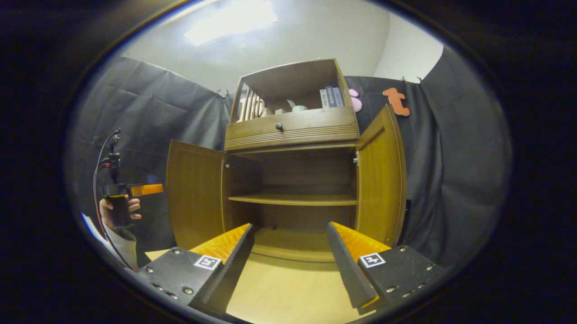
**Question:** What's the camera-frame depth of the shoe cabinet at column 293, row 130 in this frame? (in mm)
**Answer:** Approximately 527 mm

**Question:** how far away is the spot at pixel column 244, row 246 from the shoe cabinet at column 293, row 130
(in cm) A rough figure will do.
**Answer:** Approximately 48 cm

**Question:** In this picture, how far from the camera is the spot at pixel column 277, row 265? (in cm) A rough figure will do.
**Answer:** Approximately 50 cm

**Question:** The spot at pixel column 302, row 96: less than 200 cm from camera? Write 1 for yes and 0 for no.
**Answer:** 1

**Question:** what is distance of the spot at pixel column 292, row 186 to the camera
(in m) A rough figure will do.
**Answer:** Approximately 0.87 m

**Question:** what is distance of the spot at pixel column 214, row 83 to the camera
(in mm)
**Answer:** Approximately 1147 mm

